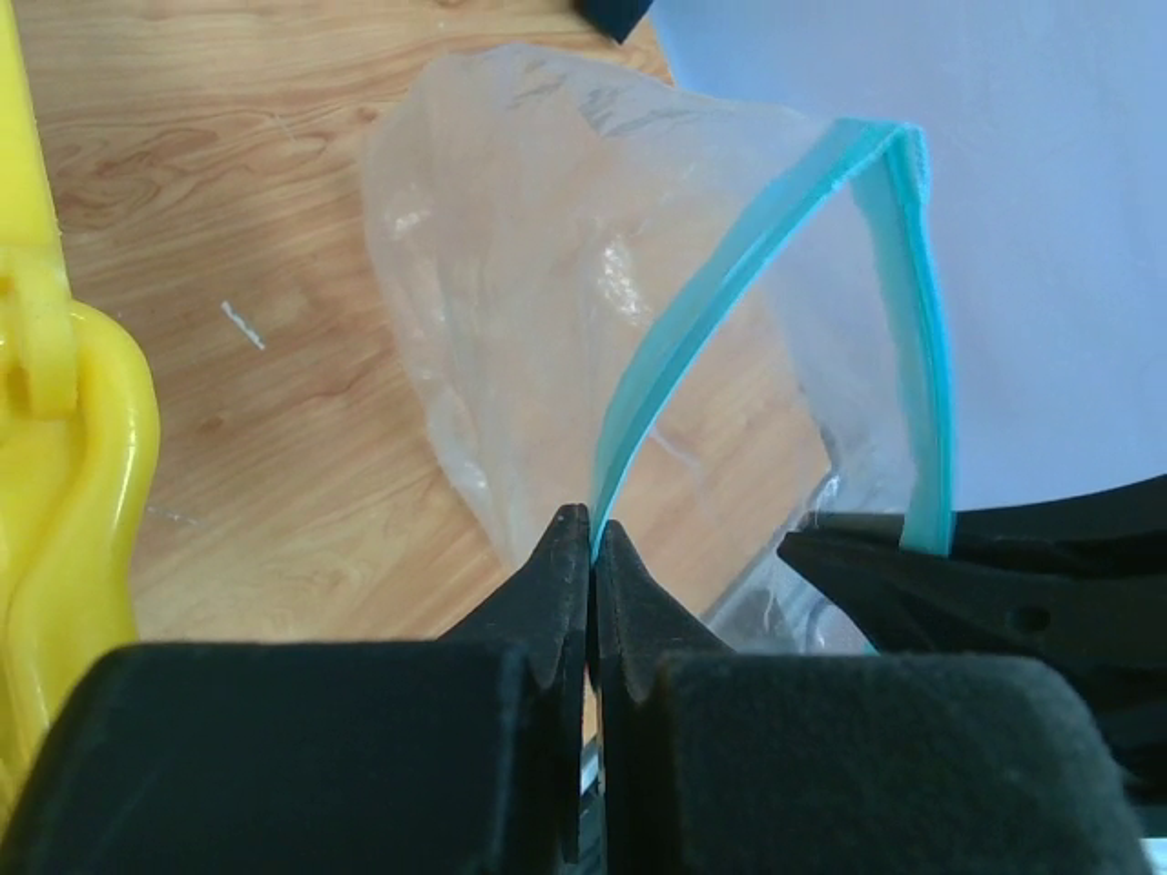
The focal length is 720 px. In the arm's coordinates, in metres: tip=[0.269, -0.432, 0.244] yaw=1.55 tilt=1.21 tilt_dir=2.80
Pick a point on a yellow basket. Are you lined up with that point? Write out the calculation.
Yellow basket: pixel (79, 411)
Going straight down, the gripper lands at: (277, 563)
Gap right in the image ≈ -0.091 m
Gap up in the image ≈ 0.006 m
Image right, in the arm's axes = (cos(yaw), sin(yaw)) = (cos(1.55), sin(1.55)) = (0.021, 1.000)
Image up, in the arm's axes = (-sin(yaw), cos(yaw)) = (-1.000, 0.021)
Move = gap right × image right + gap up × image up = -0.091 × (0.021, 1.000) + 0.006 × (-1.000, 0.021) = (-0.008, -0.091) m
New position = tip + move = (0.269, -0.432) + (-0.008, -0.091) = (0.261, -0.523) m
Length of the move = √((-0.008)² + (-0.091)²) = 0.091 m
Lined up (within 0.02 m)? 0.091 ≥ 0.02, so no
